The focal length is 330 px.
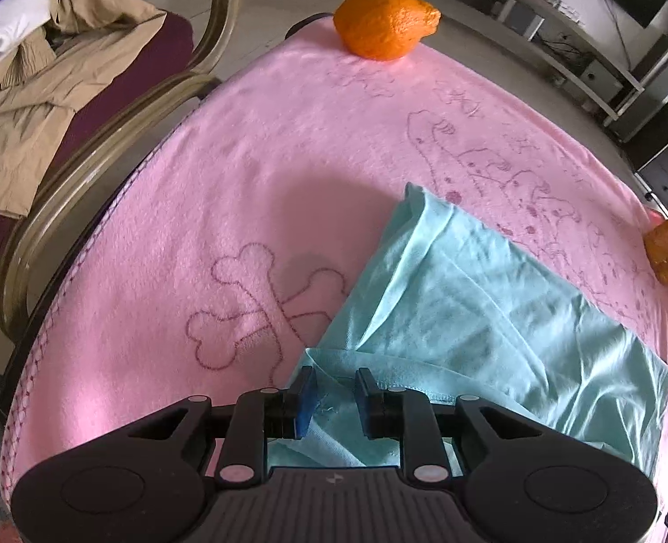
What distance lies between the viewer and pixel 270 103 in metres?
0.248

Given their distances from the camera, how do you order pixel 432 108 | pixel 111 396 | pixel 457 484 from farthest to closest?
pixel 432 108 > pixel 111 396 > pixel 457 484

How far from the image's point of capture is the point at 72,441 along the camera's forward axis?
4.58 inches

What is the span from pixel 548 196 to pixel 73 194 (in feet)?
1.365

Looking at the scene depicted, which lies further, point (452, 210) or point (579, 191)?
point (579, 191)

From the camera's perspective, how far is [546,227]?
265 mm

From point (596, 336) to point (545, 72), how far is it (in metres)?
2.266

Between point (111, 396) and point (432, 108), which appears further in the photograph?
point (432, 108)

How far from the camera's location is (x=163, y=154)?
204 millimetres

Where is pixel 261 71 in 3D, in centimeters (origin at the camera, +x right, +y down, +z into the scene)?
(-6.9, -19.1, 26.8)

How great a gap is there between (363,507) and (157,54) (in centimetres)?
31.3

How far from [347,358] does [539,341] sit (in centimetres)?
14.5

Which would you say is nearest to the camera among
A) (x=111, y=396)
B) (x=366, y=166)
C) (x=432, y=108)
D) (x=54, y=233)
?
(x=111, y=396)

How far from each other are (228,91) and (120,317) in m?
0.204

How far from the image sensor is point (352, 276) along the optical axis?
0.195m

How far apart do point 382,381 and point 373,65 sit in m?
0.324

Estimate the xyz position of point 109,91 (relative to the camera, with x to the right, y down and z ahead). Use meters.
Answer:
(-0.162, -0.135, 0.174)

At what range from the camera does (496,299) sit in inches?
7.68

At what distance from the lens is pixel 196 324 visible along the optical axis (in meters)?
0.163

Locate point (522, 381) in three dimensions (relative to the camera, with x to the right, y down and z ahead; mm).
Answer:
(121, 68, 179)

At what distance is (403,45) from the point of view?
0.289 metres

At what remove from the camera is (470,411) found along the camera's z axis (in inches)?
3.19

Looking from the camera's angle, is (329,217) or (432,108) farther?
(432,108)
